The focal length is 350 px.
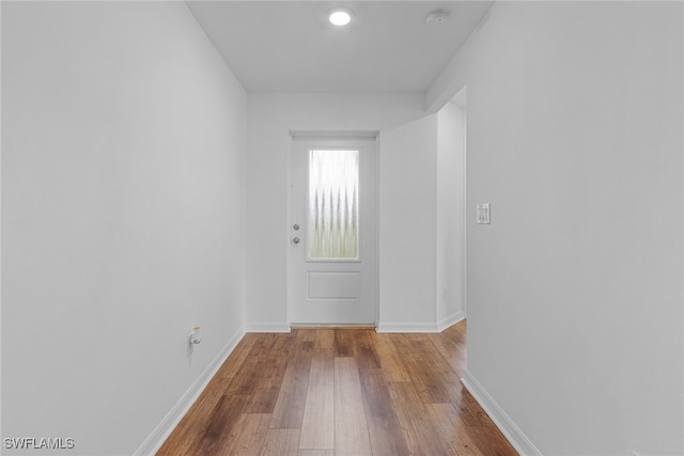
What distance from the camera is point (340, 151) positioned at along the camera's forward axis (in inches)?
149

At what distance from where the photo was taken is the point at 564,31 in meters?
1.43

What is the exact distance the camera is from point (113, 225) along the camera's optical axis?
4.66 feet

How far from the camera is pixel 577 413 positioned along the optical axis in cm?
134

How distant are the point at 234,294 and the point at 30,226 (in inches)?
87.8

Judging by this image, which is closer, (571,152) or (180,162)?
(571,152)

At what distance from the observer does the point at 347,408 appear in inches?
83.0

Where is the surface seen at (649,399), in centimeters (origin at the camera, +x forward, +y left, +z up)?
(104, -92, -51)

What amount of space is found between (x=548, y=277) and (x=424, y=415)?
1.10 m

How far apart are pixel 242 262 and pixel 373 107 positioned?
204 centimetres

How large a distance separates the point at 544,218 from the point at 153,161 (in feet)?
6.12

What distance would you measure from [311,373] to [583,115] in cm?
227

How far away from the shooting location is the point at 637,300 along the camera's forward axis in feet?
3.55

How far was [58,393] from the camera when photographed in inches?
45.1

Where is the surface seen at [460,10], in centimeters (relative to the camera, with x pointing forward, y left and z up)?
(215, -72, 134)

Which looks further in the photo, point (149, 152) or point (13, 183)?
point (149, 152)

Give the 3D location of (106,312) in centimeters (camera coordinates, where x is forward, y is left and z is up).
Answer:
(138, 93, -33)

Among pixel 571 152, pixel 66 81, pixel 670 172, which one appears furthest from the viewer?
pixel 571 152

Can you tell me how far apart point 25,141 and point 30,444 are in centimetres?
90

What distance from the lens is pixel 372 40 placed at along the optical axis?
2.52m

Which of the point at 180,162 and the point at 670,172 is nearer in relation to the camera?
the point at 670,172

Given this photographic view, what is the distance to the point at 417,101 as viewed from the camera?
357 cm

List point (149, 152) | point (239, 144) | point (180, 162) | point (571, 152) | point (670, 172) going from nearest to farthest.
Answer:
point (670, 172)
point (571, 152)
point (149, 152)
point (180, 162)
point (239, 144)
